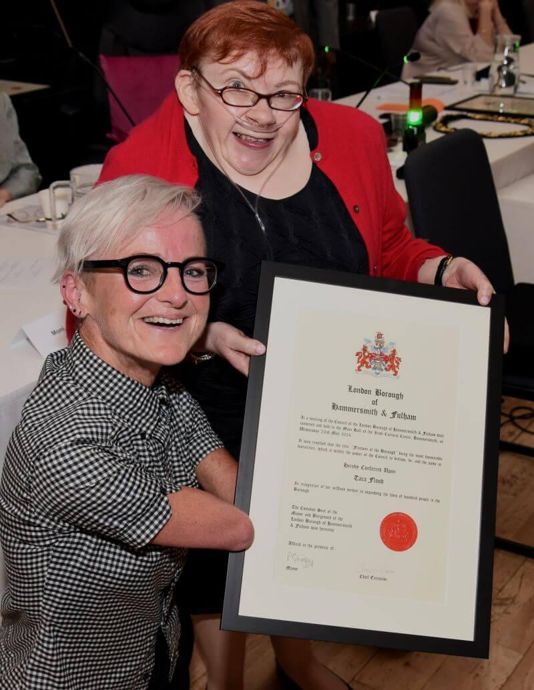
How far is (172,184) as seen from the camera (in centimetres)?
132

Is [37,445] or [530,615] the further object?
[530,615]

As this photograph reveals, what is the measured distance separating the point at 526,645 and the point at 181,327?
5.00ft

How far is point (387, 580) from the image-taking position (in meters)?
1.26

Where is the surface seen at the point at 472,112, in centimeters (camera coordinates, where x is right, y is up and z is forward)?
(100, 113, 386)

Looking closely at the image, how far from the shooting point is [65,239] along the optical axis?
127 centimetres

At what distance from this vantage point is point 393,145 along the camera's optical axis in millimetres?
3295

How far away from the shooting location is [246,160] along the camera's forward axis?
5.04ft

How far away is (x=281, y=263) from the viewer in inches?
51.6

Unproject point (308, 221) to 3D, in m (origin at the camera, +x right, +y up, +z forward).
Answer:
(0.08, 0.25, 1.61)

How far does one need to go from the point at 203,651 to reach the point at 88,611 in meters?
0.68

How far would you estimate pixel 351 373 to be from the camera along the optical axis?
4.27 ft

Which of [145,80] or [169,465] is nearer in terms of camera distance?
[169,465]

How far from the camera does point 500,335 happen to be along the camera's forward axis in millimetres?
1355

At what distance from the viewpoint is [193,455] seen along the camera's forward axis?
142cm

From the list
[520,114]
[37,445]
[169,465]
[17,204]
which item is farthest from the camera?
[520,114]

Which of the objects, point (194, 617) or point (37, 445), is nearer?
point (37, 445)

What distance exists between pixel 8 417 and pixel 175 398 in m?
0.48

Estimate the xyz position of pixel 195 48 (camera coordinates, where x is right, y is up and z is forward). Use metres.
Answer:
(-0.13, 0.56, 1.50)

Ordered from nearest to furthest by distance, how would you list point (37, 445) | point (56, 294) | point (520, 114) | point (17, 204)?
point (37, 445)
point (56, 294)
point (17, 204)
point (520, 114)

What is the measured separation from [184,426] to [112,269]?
343mm

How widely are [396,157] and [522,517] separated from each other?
57.1 inches

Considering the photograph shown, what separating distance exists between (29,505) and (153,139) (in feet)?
2.54
